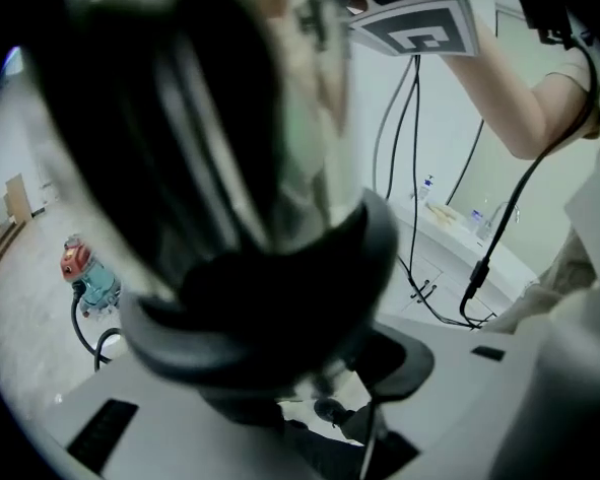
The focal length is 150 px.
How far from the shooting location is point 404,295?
0.602m

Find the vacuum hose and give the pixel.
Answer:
(75, 315)

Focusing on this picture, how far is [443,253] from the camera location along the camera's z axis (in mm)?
433

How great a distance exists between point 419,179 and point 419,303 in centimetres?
69.2

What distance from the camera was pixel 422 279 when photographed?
1.707 ft

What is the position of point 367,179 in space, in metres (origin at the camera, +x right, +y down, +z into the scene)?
(0.462, -0.425, 0.965)

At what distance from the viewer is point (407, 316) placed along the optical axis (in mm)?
611

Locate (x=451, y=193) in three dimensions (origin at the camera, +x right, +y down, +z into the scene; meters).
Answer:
(0.853, -0.264, 0.622)

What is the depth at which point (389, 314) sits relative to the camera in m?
0.691

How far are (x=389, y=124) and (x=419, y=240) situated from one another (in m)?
0.803

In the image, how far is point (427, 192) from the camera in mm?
699

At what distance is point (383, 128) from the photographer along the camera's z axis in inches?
31.12

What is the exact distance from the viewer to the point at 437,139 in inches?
22.97
